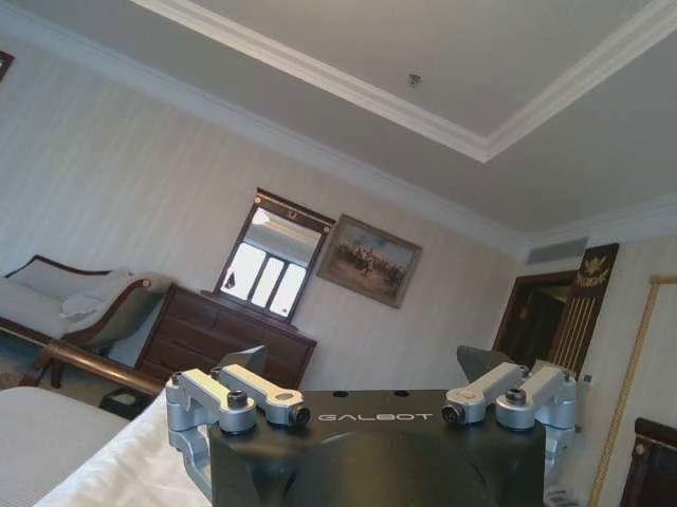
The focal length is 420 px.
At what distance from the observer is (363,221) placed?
3.764 metres

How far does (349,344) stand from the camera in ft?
11.927

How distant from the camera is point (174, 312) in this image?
3.026 metres

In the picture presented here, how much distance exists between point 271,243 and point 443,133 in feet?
5.463

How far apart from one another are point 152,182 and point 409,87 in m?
2.273

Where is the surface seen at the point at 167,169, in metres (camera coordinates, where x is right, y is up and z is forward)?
(-1.478, 0.769, 3.568)

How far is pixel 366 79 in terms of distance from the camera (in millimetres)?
2744

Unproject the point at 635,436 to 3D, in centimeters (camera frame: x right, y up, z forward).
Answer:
(149.7, -90.4, 208.9)

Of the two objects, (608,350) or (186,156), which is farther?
(186,156)

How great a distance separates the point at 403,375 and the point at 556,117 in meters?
2.385

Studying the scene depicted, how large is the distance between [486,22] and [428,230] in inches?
81.68

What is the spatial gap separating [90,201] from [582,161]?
12.039 feet

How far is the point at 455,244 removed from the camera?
386.1cm

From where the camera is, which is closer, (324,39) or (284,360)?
(324,39)

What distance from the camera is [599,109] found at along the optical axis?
203.4 centimetres

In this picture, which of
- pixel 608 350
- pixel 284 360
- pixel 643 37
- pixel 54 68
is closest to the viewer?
pixel 643 37

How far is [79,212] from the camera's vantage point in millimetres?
3429

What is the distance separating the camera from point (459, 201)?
373.6 cm

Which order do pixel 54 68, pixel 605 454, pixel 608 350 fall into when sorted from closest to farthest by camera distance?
pixel 605 454 < pixel 608 350 < pixel 54 68

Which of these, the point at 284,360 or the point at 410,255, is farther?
the point at 410,255

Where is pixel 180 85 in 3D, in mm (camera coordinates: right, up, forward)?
(-1394, 1524, 3624)

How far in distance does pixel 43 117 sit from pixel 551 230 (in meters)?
4.390

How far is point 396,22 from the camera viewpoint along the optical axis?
2.171 m
